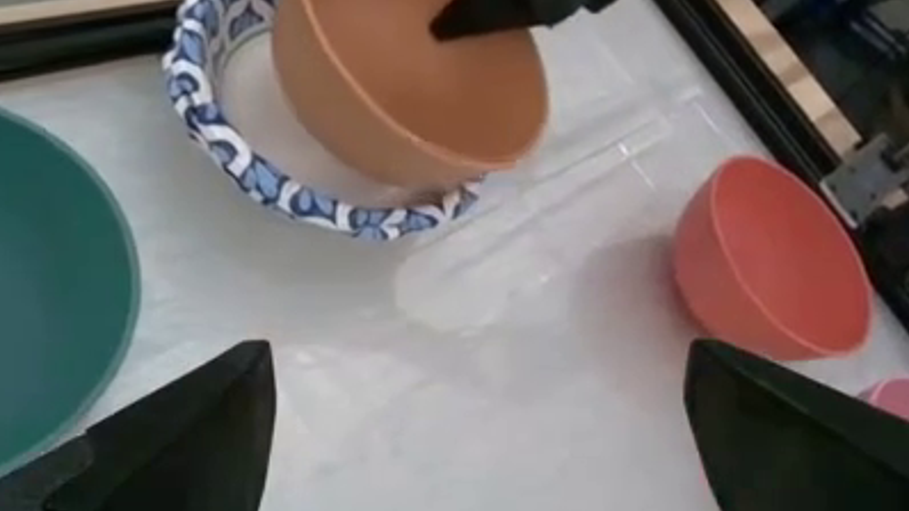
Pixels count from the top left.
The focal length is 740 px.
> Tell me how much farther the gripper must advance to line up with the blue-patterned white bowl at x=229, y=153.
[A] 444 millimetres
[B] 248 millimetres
[B] 248 millimetres
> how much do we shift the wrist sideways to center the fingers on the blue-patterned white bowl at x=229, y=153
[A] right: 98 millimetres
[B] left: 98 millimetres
[B] left: 98 millimetres
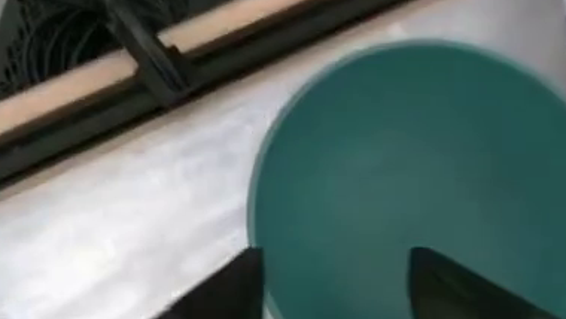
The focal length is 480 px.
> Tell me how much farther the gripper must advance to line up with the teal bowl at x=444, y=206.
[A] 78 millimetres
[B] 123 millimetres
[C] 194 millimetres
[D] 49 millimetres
[B] 123 millimetres
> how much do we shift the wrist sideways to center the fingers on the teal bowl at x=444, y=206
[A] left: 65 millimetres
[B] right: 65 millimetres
[B] right: 65 millimetres
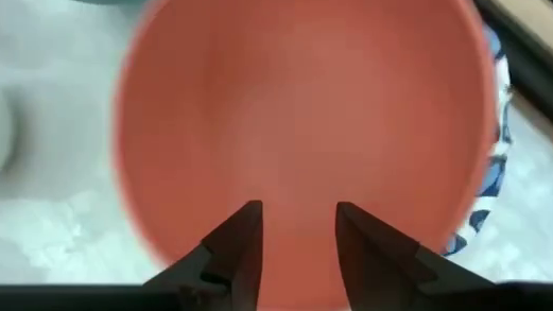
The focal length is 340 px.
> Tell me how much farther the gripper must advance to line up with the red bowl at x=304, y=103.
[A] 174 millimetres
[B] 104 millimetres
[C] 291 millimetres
[B] 104 millimetres
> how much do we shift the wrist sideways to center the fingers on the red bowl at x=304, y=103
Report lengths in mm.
right: 12 millimetres
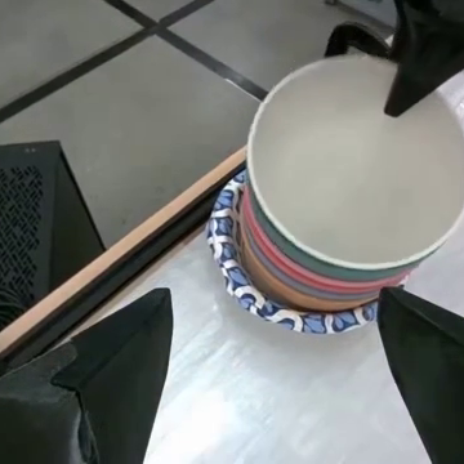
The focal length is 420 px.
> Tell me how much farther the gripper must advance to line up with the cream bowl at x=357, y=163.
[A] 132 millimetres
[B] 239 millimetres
[B] 239 millimetres
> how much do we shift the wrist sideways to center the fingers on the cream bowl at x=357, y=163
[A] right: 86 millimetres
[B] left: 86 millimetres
[A] right: 86 millimetres
